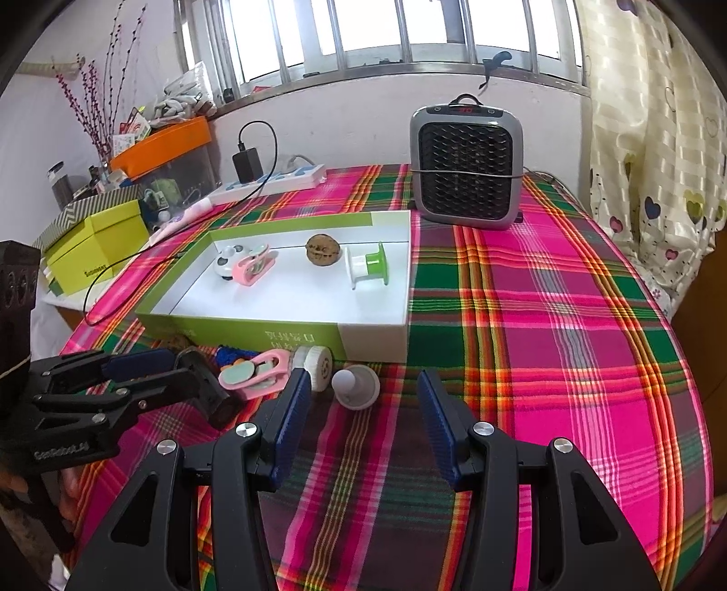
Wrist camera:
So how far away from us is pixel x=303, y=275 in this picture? ~25.6 centimetres.
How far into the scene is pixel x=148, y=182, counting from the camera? ~48.5 centimetres.
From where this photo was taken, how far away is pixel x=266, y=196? ~47.2 centimetres.
